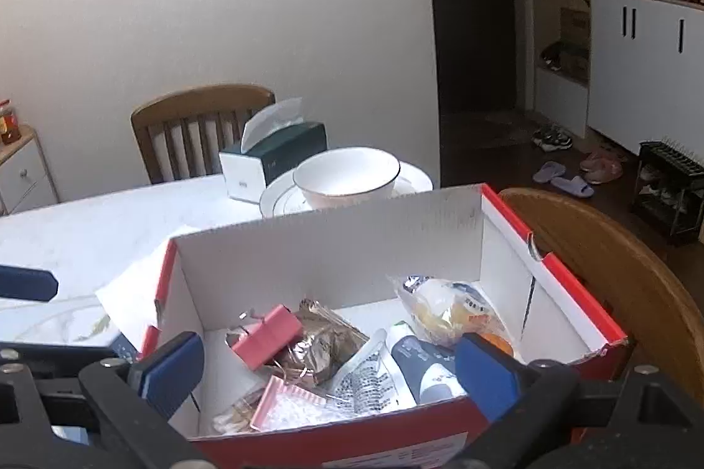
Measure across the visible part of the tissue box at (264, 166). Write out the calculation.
True size ≈ 16.2 cm
Edges: (225, 180), (327, 146)
Size in pixels = sqrt((327 - 225)^2 + (180 - 146)^2) = 108 px
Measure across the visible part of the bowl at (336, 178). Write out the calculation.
True size ≈ 11.4 cm
Edges: (295, 183), (399, 169)
Size in pixels = sqrt((399 - 295)^2 + (183 - 169)^2) = 105 px
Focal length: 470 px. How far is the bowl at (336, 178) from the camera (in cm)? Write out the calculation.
Distance from the camera = focal length * true size / size in pixels = 470 * 11.4 / 105 = 51.0 cm
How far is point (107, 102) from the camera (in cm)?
126.4
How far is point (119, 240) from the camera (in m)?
0.607
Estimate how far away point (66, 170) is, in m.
1.343
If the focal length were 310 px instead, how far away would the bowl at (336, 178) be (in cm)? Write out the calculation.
Distance from the camera = focal length * true size / size in pixels = 310 * 11.4 / 105 = 33.7 cm
